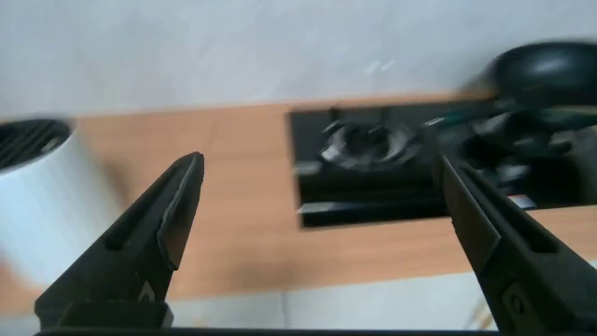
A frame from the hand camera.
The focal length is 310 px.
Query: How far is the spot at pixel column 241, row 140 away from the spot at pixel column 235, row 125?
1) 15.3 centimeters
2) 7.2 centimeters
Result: 2)
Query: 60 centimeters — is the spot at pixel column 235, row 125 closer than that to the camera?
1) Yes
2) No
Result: 2)
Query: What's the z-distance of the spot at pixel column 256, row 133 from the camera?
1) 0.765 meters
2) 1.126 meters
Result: 1)
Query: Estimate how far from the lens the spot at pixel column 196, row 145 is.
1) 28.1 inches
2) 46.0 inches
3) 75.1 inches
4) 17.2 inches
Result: 1)
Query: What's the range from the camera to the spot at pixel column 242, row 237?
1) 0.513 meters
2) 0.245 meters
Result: 1)
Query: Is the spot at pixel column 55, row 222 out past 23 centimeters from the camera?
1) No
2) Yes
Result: 2)
